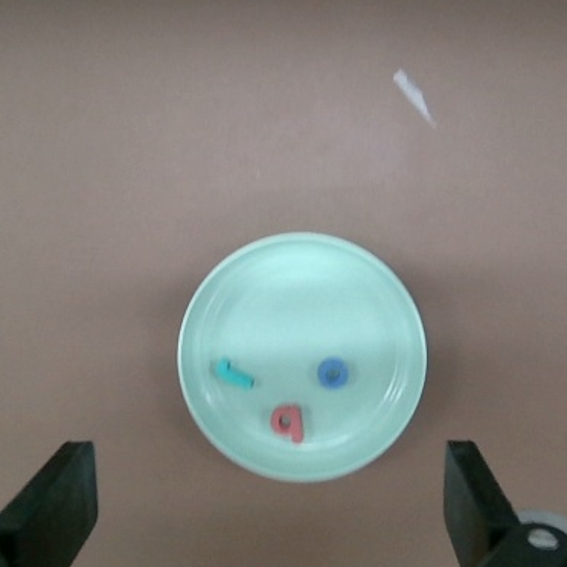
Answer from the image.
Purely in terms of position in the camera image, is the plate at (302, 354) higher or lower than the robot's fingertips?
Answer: higher
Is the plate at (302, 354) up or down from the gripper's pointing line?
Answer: down
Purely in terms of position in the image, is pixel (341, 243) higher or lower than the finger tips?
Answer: higher
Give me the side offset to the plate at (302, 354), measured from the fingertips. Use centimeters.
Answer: 0.4 cm right
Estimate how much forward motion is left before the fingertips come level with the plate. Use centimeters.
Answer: ~32.1 cm
